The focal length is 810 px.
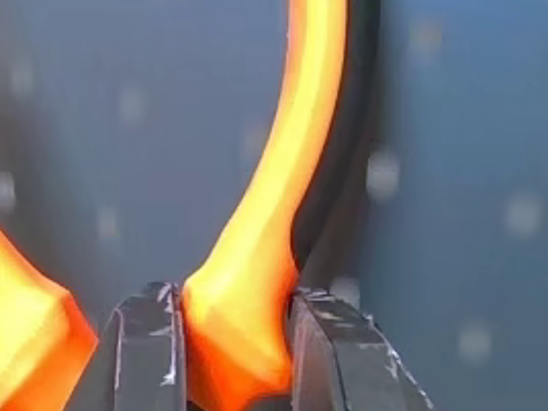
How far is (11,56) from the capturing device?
6.67 inches

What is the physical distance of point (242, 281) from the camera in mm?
120

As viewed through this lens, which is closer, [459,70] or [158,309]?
[158,309]

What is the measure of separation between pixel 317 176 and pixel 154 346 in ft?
0.125

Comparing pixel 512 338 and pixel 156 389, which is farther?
pixel 512 338

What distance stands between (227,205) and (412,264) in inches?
1.49

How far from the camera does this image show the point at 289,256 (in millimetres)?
124

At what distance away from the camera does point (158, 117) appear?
165 mm

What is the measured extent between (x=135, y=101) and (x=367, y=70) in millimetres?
57

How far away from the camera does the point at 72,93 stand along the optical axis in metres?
0.168

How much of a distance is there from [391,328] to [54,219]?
0.075 m

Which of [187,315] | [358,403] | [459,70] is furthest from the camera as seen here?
[459,70]

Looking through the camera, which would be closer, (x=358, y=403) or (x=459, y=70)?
(x=358, y=403)

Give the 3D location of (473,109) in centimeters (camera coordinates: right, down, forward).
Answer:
(3.5, -1.7, 15.2)

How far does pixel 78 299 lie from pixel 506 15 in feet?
0.335

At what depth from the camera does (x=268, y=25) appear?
6.19 inches

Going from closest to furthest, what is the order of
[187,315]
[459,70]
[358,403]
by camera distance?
[358,403]
[187,315]
[459,70]

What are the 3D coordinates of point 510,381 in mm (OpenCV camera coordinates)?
(44, 34, 159)

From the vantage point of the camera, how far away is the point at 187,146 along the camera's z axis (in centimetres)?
16.5

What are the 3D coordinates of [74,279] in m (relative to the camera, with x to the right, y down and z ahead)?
(-0.044, 0.016, 0.176)

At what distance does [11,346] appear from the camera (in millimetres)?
114

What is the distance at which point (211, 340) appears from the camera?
0.389ft
